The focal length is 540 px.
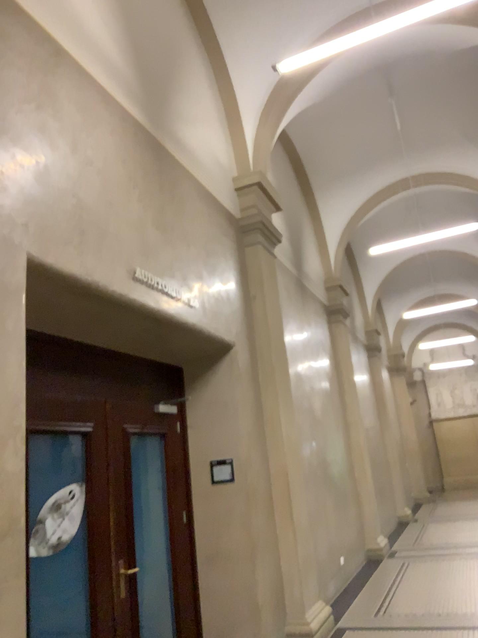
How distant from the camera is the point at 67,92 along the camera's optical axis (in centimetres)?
327

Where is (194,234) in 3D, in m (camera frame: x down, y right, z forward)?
(-0.74, -0.41, 4.80)

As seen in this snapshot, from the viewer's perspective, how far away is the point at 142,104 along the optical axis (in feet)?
14.0

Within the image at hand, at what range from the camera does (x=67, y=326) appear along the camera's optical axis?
11.3 feet

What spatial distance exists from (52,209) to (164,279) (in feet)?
4.03

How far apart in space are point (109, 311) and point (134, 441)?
3.80 ft

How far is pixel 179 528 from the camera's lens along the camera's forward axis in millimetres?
4398

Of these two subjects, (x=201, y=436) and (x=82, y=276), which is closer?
(x=82, y=276)

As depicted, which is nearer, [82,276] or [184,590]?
[82,276]

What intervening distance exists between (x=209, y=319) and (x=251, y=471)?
1.42 m

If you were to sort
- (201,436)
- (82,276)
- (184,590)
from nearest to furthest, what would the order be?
(82,276)
(184,590)
(201,436)

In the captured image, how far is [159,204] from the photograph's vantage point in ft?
13.7

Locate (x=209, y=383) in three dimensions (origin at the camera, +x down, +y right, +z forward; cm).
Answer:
(62, -29, 497)

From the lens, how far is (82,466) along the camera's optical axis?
3521 millimetres

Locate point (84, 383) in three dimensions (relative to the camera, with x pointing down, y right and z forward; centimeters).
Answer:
(46, -108, 374)

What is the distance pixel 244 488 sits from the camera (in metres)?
4.74

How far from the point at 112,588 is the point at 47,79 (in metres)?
3.22

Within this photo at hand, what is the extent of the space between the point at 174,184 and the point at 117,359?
156 cm

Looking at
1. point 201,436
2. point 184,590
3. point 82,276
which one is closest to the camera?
point 82,276

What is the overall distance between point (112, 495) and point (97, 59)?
301 centimetres

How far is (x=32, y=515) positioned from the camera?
10.0ft

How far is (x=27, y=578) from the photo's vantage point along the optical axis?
289cm
